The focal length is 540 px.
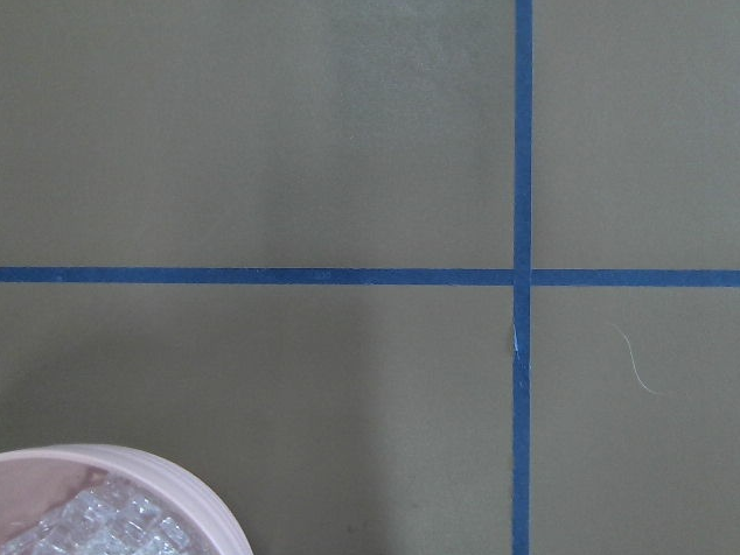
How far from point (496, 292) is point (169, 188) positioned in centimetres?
21.3

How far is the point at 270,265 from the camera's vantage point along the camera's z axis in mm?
336

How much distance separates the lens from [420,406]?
329 mm

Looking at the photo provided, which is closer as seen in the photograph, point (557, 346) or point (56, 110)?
point (557, 346)

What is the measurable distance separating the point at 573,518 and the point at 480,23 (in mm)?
304

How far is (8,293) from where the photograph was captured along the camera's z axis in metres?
0.346

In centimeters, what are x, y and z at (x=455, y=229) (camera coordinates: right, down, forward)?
(5.2, -3.0, 32.9)

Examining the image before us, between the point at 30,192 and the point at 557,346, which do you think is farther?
the point at 30,192

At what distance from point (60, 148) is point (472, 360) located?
29.3cm

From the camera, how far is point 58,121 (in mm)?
345

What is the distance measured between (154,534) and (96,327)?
0.431 ft

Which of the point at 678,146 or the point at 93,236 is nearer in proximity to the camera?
the point at 678,146

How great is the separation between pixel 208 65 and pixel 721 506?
1.349 ft

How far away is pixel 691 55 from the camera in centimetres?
32.1

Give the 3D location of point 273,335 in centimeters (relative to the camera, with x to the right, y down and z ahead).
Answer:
(-6.0, 3.6, 33.5)

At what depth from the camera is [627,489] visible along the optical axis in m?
0.321

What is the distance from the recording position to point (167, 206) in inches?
13.39

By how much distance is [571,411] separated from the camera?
323mm

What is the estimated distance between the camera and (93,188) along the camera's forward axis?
0.343 metres

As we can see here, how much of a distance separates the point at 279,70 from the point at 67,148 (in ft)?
0.477

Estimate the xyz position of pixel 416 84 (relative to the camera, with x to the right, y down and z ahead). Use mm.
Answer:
(28, -119, 331)
